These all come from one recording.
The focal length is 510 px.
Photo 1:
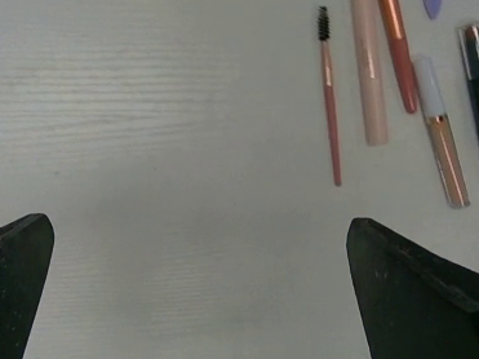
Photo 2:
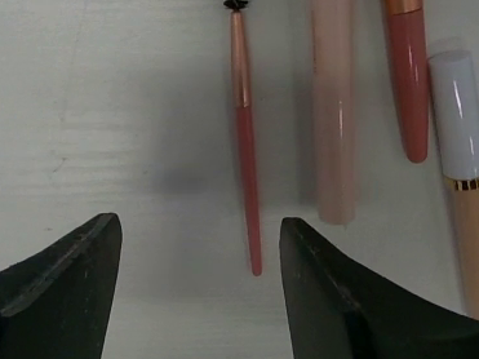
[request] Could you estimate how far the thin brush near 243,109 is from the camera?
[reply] 0.163 meters
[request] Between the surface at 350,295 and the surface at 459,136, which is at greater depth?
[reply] the surface at 459,136
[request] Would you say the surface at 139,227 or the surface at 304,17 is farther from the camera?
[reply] the surface at 139,227
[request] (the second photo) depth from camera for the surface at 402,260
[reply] 0.188 meters
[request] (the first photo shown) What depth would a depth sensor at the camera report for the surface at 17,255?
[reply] 0.124 meters
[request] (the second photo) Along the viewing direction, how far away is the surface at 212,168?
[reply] 0.174 meters
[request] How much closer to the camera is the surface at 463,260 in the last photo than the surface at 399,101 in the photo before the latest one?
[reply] 0.157 meters
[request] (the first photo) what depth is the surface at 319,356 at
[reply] 0.345 meters
